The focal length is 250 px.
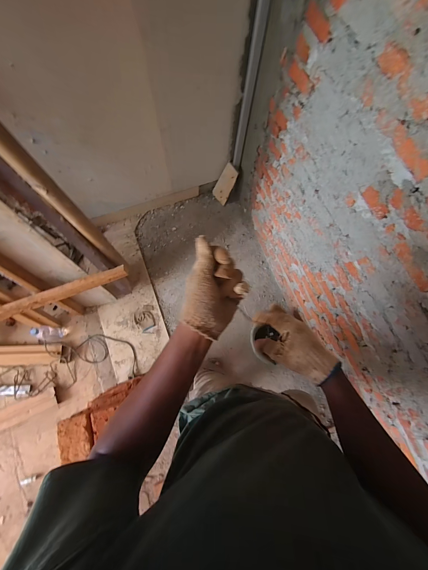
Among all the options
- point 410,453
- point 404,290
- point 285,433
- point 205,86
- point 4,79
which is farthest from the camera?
point 205,86

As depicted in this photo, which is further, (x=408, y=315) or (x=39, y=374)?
(x=39, y=374)

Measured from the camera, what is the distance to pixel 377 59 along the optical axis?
1.794 feet

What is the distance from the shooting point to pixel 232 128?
1276 mm

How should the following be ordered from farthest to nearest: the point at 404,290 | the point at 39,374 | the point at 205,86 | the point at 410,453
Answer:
the point at 39,374, the point at 205,86, the point at 410,453, the point at 404,290

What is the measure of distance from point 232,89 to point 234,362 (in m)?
1.367

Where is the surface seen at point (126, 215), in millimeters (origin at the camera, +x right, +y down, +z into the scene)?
(-583, -461, 1649)

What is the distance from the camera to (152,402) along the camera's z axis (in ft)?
1.181

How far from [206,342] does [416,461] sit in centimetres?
105.8

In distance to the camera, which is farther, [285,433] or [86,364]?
[86,364]

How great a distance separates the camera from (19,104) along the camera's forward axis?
0.858 m

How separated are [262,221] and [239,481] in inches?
54.69

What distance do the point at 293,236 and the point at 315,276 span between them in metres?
0.223

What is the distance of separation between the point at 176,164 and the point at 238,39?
0.618 meters

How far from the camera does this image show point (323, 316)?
1.202 m

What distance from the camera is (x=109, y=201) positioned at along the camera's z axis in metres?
1.489

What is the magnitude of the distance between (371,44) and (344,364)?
3.696ft

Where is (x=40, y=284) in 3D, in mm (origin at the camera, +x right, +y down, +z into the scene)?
(-787, -4, 1128)

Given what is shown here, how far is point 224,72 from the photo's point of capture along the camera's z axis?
3.363ft

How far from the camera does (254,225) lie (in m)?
1.625

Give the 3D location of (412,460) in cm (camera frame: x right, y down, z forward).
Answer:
(73.1, 64.8, 91.5)

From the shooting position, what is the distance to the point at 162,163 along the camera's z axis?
1328 millimetres

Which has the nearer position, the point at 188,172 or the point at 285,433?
the point at 285,433
